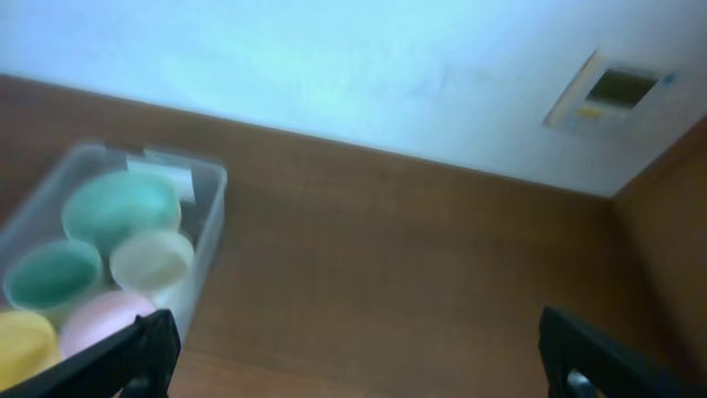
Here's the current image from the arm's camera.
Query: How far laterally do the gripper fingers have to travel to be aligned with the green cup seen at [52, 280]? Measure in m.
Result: Left 0.312 m
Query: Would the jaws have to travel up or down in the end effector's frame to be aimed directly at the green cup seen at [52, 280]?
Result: Down
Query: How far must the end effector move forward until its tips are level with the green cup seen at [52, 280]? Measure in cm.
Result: About 22.7 cm
